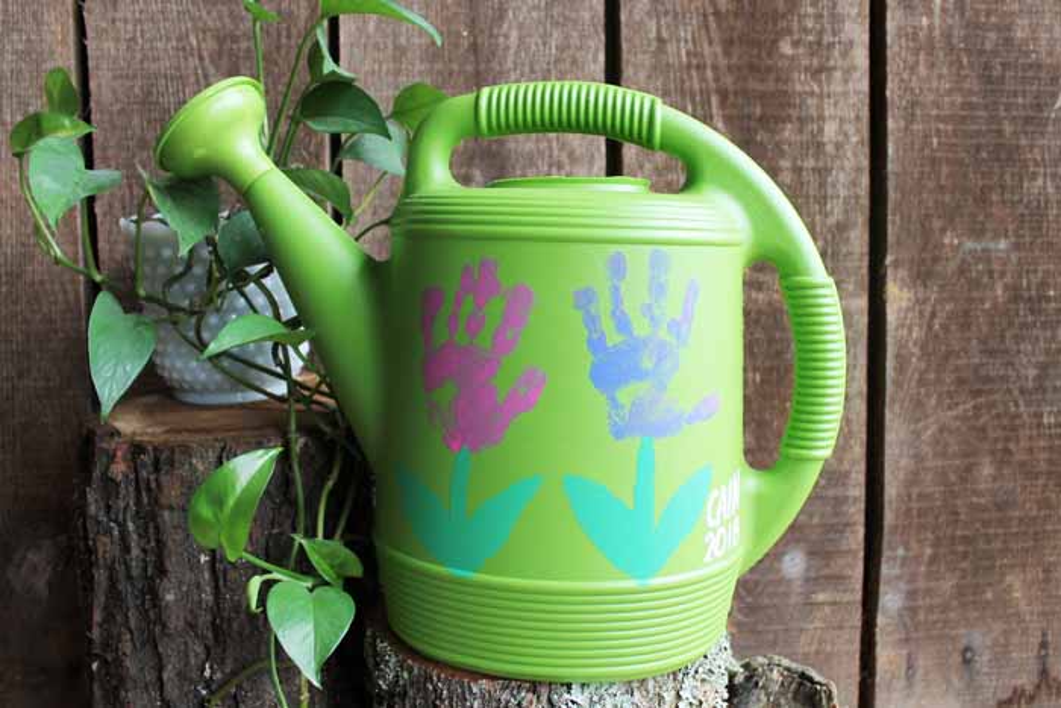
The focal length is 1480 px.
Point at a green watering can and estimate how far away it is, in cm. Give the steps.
Pixel: (550, 375)
Endpoints: (241, 78), (720, 635)
Size in pixels = sqrt((720 - 241)^2 + (635 - 78)^2) = 735 px
True size ≈ 40.0 cm
Distance from the camera = focal length * true size / size in pixels = 1480 * 40.0 / 735 = 80.5 cm
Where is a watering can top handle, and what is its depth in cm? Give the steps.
Pixel: (725, 191)
Endpoints: (538, 82), (838, 428)
Size in pixels = sqrt((838 - 538)^2 + (428 - 82)^2) = 458 px
True size ≈ 26.3 cm
Distance from the camera = focal length * true size / size in pixels = 1480 * 26.3 / 458 = 85.0 cm
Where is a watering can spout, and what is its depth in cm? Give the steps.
Pixel: (291, 241)
Endpoints: (200, 93), (376, 447)
Size in pixels = sqrt((376 - 200)^2 + (447 - 93)^2) = 395 px
True size ≈ 22.4 cm
Distance from the camera = focal length * true size / size in pixels = 1480 * 22.4 / 395 = 83.9 cm
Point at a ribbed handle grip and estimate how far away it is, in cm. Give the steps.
Pixel: (814, 367)
Endpoints: (814, 458), (816, 278)
Size in pixels = sqrt((816 - 814)^2 + (458 - 278)^2) = 180 px
True size ≈ 10.5 cm
Distance from the camera = focal length * true size / size in pixels = 1480 * 10.5 / 180 = 86.3 cm
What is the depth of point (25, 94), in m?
1.007
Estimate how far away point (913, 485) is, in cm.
112.5
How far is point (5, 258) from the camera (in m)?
1.011
